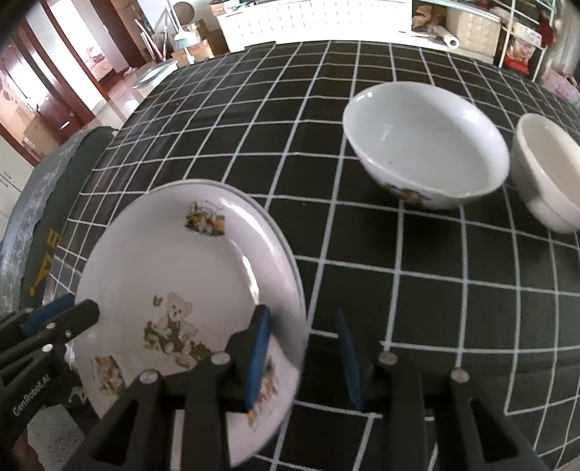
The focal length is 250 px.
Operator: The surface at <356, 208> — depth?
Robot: ~17.2 centimetres
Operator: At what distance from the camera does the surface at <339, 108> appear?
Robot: ~22.7 centimetres
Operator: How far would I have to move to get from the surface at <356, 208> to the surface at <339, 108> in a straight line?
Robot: ~12.6 centimetres
